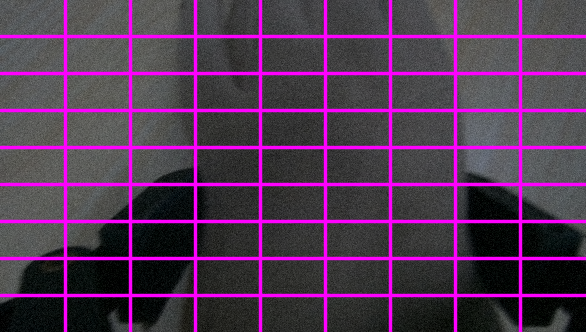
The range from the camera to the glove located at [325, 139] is 3.2 inches.
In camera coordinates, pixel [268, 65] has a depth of 3.6 inches.
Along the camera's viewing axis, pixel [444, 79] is 3.4 inches out.
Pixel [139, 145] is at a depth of 4.6 inches.
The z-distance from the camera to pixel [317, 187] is 3.1 inches.
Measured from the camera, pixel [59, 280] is 2.2 inches away.
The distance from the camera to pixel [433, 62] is 3.5 inches.
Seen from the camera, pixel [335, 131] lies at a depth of 3.2 inches.
